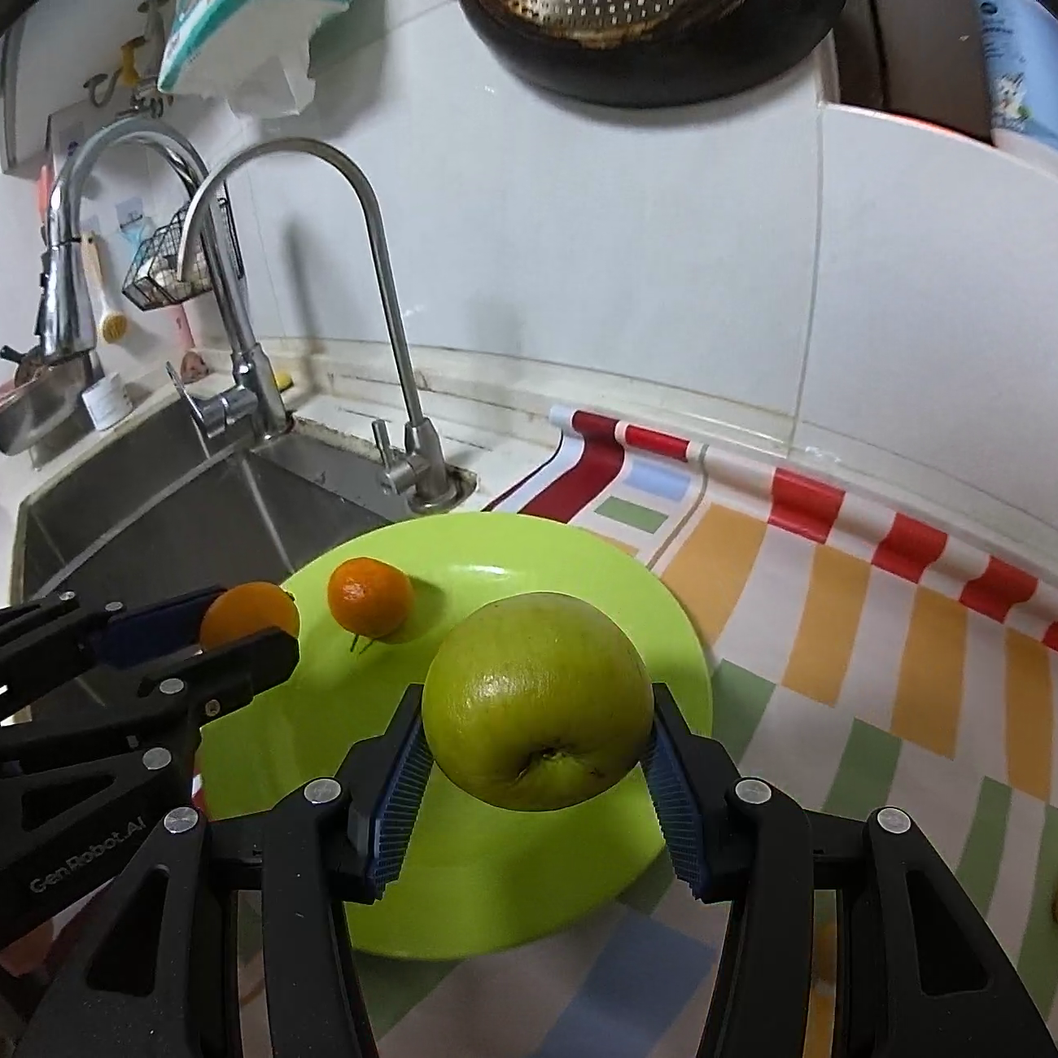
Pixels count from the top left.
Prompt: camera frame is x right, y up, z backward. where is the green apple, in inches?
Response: (0.0, -0.9, -3.3)

